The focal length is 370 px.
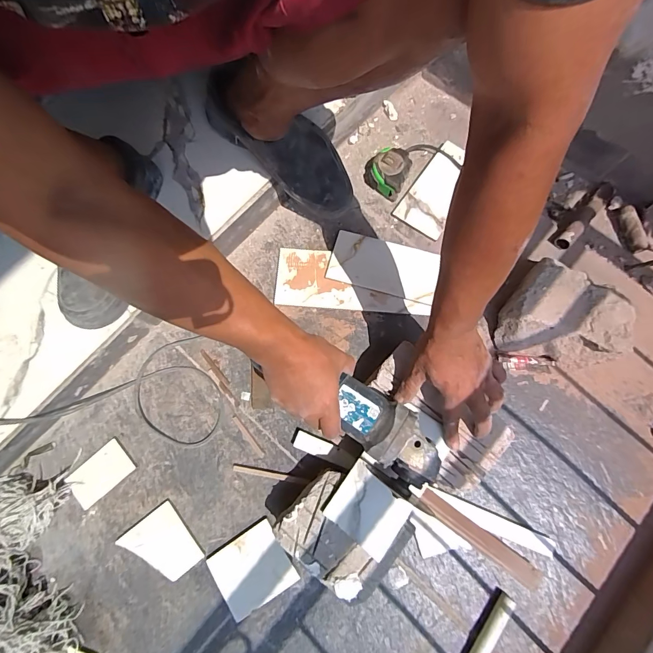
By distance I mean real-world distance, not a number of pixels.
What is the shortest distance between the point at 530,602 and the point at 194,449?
0.53 meters

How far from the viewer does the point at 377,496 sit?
47.7 centimetres

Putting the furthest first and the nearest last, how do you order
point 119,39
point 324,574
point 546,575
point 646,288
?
point 646,288
point 546,575
point 324,574
point 119,39

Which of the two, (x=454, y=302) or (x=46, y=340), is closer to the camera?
(x=454, y=302)

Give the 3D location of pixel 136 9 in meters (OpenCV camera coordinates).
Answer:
(-0.121, -0.202, 0.236)

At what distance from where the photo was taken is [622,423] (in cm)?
57.0

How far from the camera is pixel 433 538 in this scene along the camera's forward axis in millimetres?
530

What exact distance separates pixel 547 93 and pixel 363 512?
1.518ft

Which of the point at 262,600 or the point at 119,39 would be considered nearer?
the point at 119,39

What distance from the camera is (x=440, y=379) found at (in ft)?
1.48

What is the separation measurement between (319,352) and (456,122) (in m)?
0.60

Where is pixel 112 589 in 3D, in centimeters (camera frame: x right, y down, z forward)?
(-30.8, 37.9, 53.4)

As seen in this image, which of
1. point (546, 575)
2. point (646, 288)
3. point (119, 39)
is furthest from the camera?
point (646, 288)

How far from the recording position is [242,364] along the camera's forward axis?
61.0 cm

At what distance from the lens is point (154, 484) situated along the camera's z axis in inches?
22.30

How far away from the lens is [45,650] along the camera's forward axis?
0.49 metres

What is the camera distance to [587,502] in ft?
1.79

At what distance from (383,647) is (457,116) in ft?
2.96

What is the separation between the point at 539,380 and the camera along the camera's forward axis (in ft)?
1.94

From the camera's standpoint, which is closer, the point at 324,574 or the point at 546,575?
the point at 324,574

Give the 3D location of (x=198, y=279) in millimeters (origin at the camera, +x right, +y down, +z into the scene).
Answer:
(-113, -41, 328)

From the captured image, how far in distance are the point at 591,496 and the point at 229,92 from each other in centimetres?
77.4

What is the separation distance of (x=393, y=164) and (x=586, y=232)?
0.37 m
